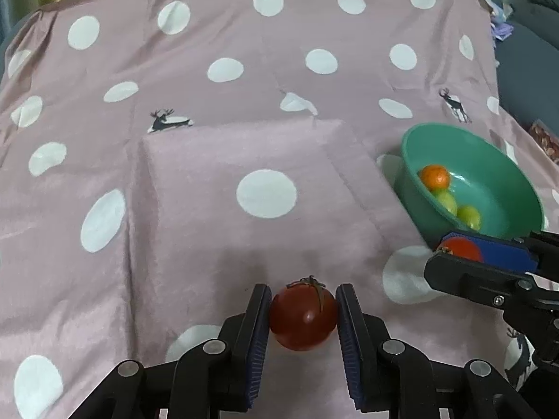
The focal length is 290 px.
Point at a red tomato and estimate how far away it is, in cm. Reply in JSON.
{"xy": [302, 322], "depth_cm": 10.2}
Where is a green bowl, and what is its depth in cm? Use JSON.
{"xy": [520, 178], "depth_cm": 31.8}
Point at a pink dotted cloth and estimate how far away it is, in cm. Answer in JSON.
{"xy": [193, 50], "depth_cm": 47.2}
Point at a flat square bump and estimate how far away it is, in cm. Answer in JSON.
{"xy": [250, 173], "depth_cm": 33.7}
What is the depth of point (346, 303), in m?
0.10
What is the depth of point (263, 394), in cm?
17.4
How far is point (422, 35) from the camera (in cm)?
55.7
